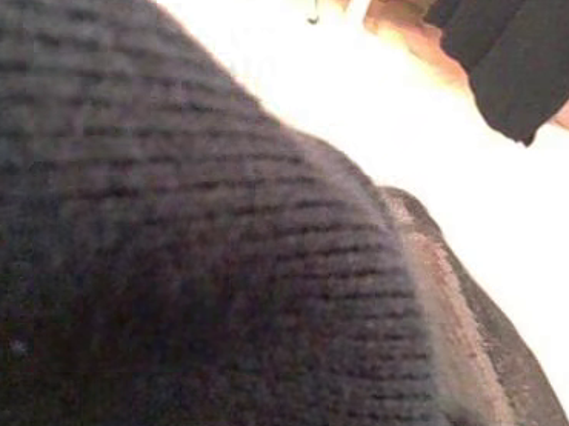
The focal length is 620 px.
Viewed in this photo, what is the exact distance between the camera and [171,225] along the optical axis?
60 millimetres

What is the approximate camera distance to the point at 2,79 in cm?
4.8

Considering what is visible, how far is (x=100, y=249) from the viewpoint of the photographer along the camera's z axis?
57mm

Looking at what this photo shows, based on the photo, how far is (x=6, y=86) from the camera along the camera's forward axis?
0.049 m

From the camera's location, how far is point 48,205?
0.173 ft

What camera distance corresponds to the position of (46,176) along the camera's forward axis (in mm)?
52

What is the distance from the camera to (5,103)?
49mm
